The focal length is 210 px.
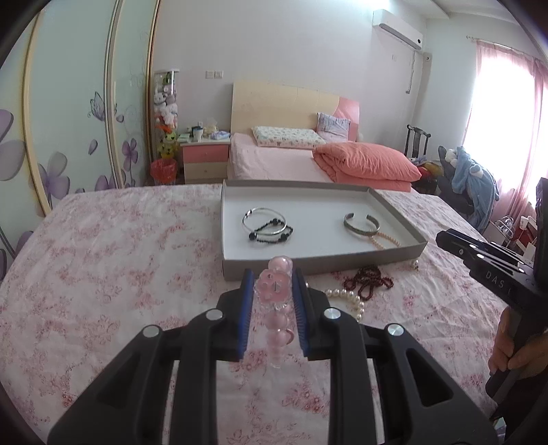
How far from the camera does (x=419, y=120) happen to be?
231.1cm

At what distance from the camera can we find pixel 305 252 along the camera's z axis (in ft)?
0.958

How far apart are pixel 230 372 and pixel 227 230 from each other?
0.672 feet

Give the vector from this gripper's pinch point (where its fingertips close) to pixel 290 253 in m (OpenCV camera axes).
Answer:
(0.025, 0.007, 0.158)

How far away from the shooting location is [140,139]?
1607 mm

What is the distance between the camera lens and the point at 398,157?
1.279 metres

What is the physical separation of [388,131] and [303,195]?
9.491 ft

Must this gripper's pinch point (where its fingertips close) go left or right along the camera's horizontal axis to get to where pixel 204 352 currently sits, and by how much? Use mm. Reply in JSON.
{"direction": "left", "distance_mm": 22}

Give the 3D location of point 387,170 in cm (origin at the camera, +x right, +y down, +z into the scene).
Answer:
(75.9, -34.9, 122.1)

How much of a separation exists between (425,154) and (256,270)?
283.5cm

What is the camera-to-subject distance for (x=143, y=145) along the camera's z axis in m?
1.710

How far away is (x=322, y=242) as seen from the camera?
31.6cm

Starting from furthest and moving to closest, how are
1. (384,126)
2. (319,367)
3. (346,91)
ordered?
(384,126) → (346,91) → (319,367)

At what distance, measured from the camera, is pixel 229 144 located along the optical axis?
5.967ft

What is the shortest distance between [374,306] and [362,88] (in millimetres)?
2752

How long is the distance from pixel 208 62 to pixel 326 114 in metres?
1.412

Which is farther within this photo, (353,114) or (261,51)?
(353,114)

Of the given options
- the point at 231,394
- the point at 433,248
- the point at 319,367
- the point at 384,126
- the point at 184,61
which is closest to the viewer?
the point at 231,394

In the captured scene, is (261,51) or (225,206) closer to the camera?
(225,206)

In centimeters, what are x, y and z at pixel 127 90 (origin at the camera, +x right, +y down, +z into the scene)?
(-116.9, -106.6, 113.1)

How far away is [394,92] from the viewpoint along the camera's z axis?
7.038ft

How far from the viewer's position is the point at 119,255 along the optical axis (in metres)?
0.238

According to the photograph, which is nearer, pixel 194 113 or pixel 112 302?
pixel 112 302

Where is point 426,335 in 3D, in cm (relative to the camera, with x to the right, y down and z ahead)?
(19.3, 14.1, 18.3)

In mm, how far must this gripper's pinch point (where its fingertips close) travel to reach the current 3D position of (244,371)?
103

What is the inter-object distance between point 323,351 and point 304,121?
2.386 m

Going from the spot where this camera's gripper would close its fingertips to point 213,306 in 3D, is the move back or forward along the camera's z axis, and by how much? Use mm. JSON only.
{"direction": "forward", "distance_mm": 75}
